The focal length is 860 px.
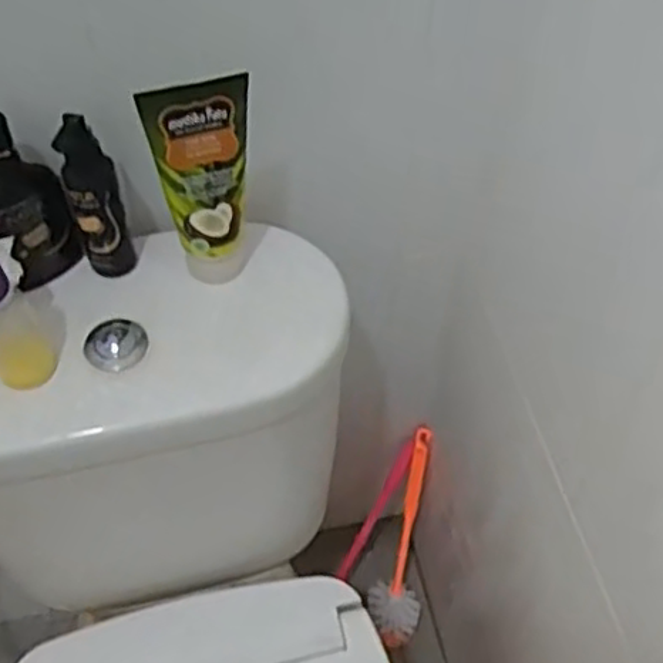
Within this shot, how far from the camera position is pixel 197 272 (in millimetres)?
706

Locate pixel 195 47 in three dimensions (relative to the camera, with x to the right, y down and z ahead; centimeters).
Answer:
(-11.3, -23.7, 72.1)

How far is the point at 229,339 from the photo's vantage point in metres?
0.693

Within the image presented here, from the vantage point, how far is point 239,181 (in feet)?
2.123

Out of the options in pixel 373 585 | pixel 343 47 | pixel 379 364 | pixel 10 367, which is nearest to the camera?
pixel 10 367

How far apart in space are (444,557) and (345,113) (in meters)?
0.689

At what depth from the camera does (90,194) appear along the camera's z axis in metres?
0.652

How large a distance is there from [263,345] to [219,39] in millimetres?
267

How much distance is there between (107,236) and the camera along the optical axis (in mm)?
686

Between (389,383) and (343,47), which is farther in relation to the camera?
(389,383)

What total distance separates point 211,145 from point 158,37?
13.5cm

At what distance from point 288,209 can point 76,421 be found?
31.5cm

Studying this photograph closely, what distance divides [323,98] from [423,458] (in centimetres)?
55.4

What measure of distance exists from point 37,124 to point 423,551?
871 millimetres

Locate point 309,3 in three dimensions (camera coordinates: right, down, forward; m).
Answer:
(-0.020, -0.296, 0.778)

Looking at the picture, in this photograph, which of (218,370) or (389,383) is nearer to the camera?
(218,370)

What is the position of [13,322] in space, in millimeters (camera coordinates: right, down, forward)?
(-237, -7, 650)

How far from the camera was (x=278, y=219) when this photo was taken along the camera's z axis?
0.859m

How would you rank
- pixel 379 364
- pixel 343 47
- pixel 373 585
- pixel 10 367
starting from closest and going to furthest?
1. pixel 10 367
2. pixel 343 47
3. pixel 379 364
4. pixel 373 585

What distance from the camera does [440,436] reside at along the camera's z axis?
1.140 m

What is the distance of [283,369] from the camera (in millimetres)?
681

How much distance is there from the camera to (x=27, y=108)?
0.643 meters

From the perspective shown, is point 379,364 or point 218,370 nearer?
point 218,370
